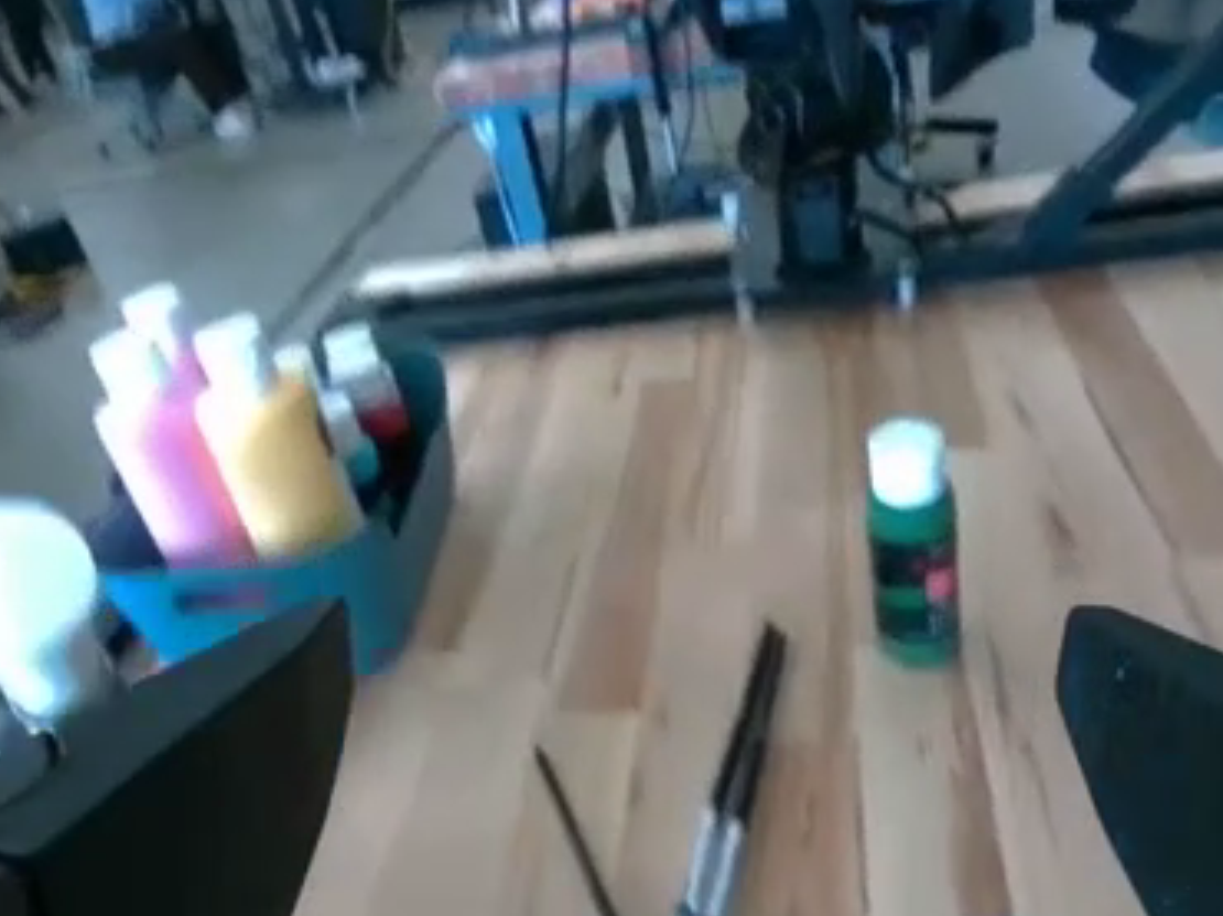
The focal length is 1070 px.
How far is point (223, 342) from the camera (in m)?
0.437
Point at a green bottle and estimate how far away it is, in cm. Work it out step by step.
Pixel: (913, 530)
Endpoints: (871, 545), (957, 542)
Apparent span = sqrt((957 - 871)^2 + (545 - 542)^2) = 86 px
Real span: about 3.2 cm
Distance from the camera = focal length * real span / apparent span = 1070 * 3.2 / 86 = 39.8 cm
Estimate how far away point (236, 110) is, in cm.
515.1
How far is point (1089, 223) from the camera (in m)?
0.716
